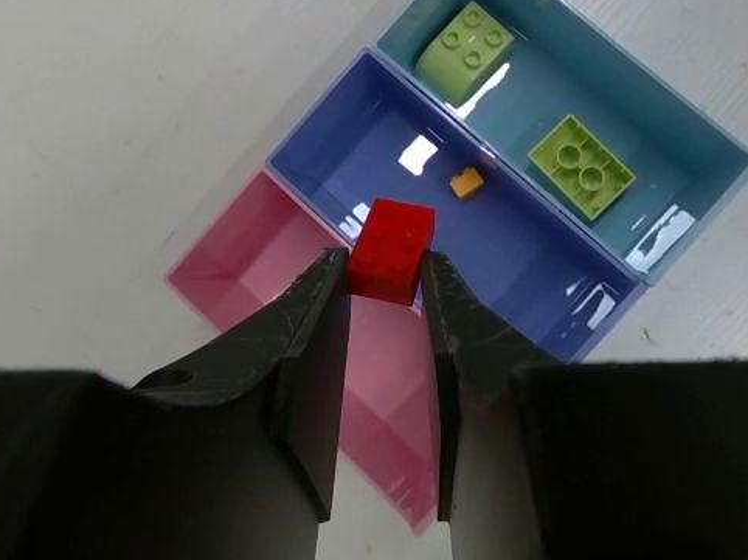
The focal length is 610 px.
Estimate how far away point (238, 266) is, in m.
0.345
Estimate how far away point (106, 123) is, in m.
0.376
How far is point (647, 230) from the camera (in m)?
0.325
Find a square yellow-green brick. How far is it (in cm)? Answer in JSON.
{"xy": [469, 50], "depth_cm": 32.4}
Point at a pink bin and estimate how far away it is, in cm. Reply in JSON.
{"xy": [266, 236], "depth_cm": 34.7}
